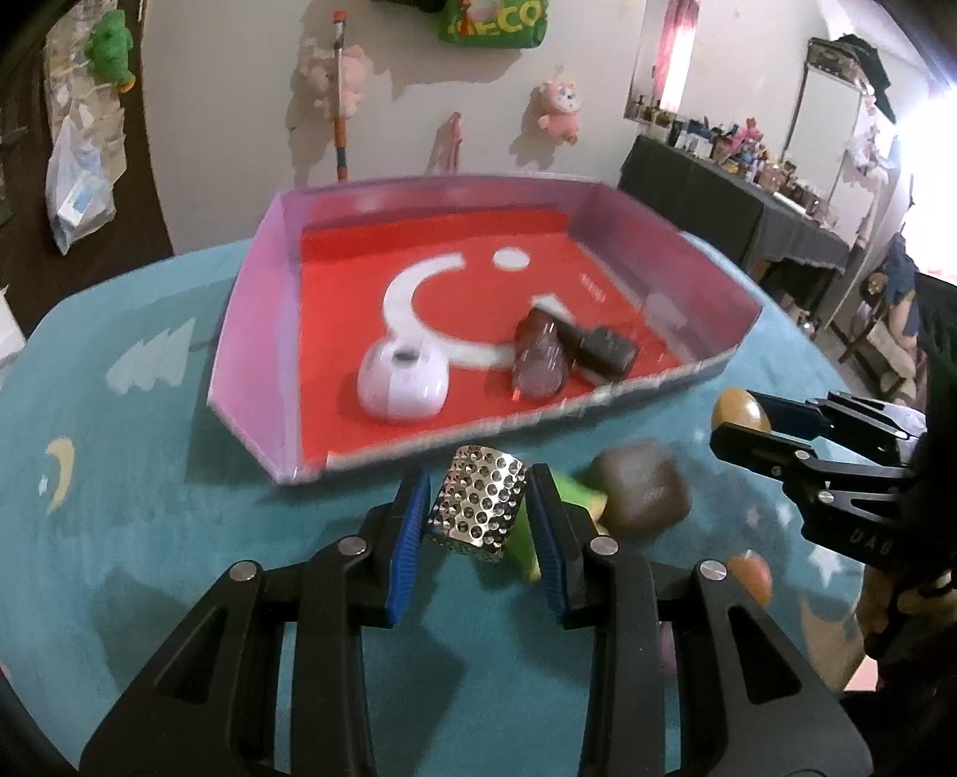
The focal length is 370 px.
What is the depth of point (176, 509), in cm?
13.6
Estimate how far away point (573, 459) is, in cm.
18.5
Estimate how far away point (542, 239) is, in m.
0.336
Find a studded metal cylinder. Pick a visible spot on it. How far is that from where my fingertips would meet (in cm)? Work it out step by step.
Where the fingertips would meet: pixel (474, 477), depth ≈ 13.1 cm
Studded metal cylinder: pixel (473, 513), depth ≈ 10.1 cm
Forward = object depth − fingertip depth = 10.1 − 13.1 = -3.0 cm
Right of the fingertips ≈ 0.0 cm
Down from the fingertips ≈ 0.3 cm
Total distance = √(forward² + right² + down²) = √((-3.0)² + 0.0² + 0.3²) = 3.0 cm
